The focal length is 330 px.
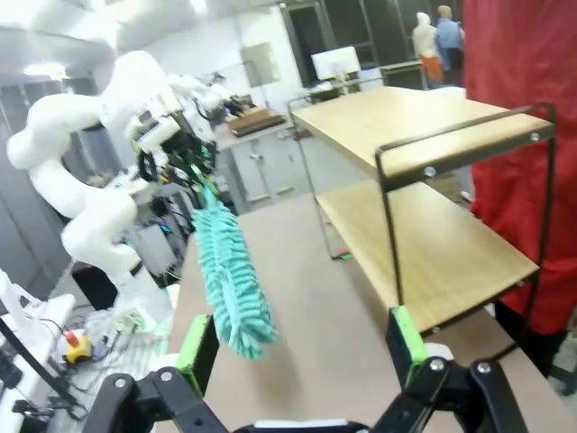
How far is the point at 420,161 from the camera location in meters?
0.230

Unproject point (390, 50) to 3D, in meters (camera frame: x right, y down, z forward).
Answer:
(2.086, -3.615, 5.799)

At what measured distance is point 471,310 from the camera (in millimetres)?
314

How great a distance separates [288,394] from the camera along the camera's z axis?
46.3 centimetres

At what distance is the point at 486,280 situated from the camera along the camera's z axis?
33.5cm

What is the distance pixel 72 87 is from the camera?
3.906m

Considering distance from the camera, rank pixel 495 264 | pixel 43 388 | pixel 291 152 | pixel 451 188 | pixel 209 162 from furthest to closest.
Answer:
pixel 291 152 → pixel 451 188 → pixel 43 388 → pixel 209 162 → pixel 495 264

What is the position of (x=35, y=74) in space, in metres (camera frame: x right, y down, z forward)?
(-3.207, -1.908, 2.867)

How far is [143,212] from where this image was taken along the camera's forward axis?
243.6 centimetres

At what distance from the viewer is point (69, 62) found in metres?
3.339

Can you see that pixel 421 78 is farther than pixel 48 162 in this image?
Yes

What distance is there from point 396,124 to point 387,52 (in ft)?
22.018

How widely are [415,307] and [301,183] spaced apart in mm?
3188

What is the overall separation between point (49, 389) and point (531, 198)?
130.5 centimetres

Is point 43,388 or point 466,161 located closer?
point 466,161

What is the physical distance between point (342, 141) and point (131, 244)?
246.1 centimetres

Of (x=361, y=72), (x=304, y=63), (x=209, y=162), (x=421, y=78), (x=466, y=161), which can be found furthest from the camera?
(x=421, y=78)

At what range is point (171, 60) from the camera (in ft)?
14.870

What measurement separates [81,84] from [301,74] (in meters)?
3.853

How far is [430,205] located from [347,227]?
148 mm

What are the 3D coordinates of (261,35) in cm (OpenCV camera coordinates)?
(-47.4, -324.7, 489.3)

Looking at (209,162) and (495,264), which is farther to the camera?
(209,162)

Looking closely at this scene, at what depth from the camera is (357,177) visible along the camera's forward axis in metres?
3.296
